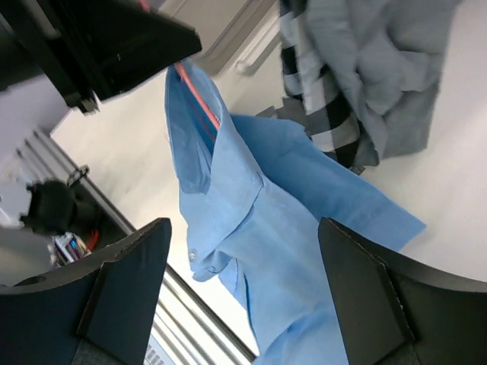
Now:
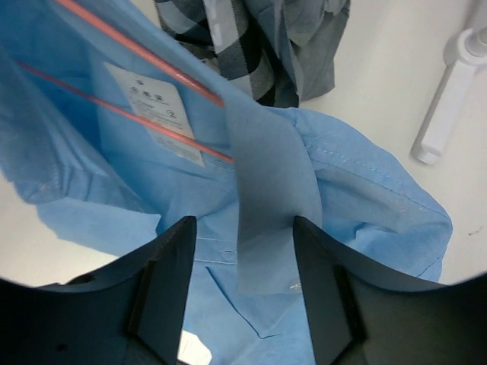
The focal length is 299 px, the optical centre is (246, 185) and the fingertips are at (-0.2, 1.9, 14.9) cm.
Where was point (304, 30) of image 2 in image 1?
[383, 103]
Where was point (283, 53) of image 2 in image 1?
[362, 118]
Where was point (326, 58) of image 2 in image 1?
[415, 124]
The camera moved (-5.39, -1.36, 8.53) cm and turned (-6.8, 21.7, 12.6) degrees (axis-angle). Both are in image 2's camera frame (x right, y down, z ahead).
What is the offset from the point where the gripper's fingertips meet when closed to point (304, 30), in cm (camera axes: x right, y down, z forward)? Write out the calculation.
Match in image 1: (383, 103)
Lens distortion: small
With the camera's turn undone = (383, 103) rotated by (6.8, -21.7, -12.6) degrees = (241, 57)
Shift in x = 241 - 304 = -63 px
Pixels from centre = 241 - 246 = -5 px
Depth = (focal length * move right - pixels from centre * move ahead) / shift = (299 * (-5.39) - (-5) * 8.53) / (-63) = (-1611.61 - (-42.65)) / (-63) = -1568.96 / (-63) = 24.9 cm
Right of the camera: about 4.9 cm
Down from the camera: about -13.1 cm
From the fingertips = (right, down, depth) - fingertips = (4.9, -13.1, 24.9) - (-0.2, 1.9, 14.9) = (5.1, -15.0, 10.0) cm
Would closing now pinch that exact spot? no
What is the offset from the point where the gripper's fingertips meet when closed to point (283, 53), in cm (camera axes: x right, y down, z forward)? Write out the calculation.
Match in image 1: (362, 118)
Lens distortion: small
With the camera's turn undone = (362, 118) rotated by (6.8, -21.7, -12.6) degrees = (226, 74)
Shift in x = 226 - 283 = -57 px
Pixels from centre = 226 - 246 = -20 px
Depth = (focal length * move right - pixels from centre * move ahead) / shift = (299 * (-5.39) - (-20) * 8.53) / (-57) = (-1611.61 - (-170.6)) / (-57) = -1441.01 / (-57) = 25.3 cm
Right of the camera = (x - centre x) * depth / focal length = (283 - 246) * 25.3 / 299 = 3.1 cm
Down from the camera = (y - centre y) * depth / focal length = (53 - 185) * 25.3 / 299 = -11.2 cm
From the fingertips = (right, down, depth) - fingertips = (3.1, -11.2, 25.3) - (-0.2, 1.9, 14.9) = (3.3, -13.1, 10.4) cm
Would closing now pinch that exact spot? no
